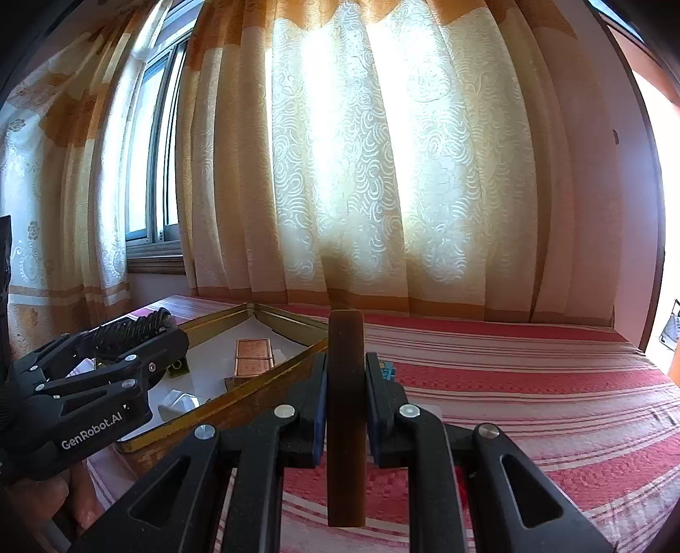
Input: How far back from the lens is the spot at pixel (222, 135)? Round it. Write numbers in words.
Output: Forty-seven centimetres
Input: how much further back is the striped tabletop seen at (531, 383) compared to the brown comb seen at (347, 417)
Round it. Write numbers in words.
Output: Sixteen centimetres
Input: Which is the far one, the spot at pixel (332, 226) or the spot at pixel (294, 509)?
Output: The spot at pixel (332, 226)
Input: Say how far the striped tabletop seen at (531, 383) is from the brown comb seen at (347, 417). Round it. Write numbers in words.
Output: Thirty centimetres
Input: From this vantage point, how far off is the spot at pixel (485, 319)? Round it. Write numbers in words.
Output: Forty-six centimetres
